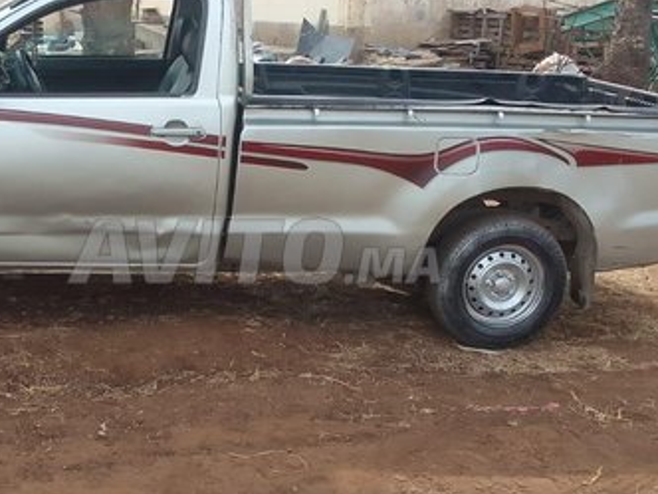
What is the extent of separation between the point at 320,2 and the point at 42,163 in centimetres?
2025

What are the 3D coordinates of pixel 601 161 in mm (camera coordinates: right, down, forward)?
(1446, -454, 5595)

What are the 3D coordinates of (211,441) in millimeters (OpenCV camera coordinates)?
(-501, 825, 4336)

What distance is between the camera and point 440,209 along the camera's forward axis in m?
5.48

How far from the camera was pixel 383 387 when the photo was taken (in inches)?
200

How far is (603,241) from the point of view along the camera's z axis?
18.8ft

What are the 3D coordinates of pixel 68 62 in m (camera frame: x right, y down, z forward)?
(-1.56, -1.10, 6.05)

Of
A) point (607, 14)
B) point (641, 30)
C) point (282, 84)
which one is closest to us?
point (282, 84)

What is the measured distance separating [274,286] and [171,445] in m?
2.42

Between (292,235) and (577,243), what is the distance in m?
1.65

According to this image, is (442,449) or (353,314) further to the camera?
(353,314)

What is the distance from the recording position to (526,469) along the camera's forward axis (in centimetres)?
438

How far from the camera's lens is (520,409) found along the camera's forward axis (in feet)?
16.4

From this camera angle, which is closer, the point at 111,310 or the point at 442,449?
the point at 442,449

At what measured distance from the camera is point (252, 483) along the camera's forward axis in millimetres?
4025

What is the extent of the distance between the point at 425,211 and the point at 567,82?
7.00 ft

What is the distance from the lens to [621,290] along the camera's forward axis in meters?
7.21

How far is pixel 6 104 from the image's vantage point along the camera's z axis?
488 centimetres

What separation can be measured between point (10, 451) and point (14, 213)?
1.38 m

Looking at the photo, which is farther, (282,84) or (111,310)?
(282,84)

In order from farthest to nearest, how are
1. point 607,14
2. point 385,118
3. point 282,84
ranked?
point 607,14 > point 282,84 > point 385,118

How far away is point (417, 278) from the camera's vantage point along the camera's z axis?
575cm

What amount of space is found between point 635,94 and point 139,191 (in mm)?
3300
